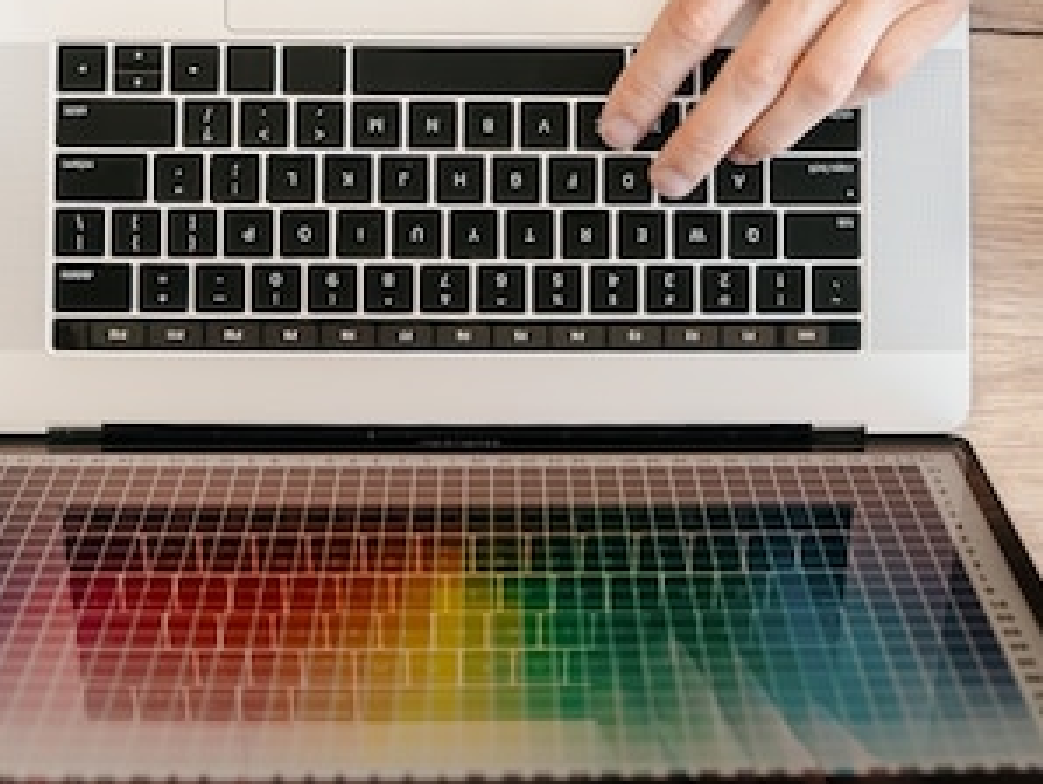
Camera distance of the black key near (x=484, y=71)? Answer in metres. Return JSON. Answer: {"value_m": 0.860}
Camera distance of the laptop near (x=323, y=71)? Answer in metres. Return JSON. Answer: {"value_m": 0.859}
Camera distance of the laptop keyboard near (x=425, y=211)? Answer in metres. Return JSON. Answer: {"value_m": 0.857}
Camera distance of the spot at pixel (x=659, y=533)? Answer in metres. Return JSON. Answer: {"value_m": 0.791}
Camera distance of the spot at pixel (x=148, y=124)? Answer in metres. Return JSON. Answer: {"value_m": 0.858}
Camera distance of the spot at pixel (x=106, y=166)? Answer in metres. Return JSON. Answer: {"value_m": 0.858}
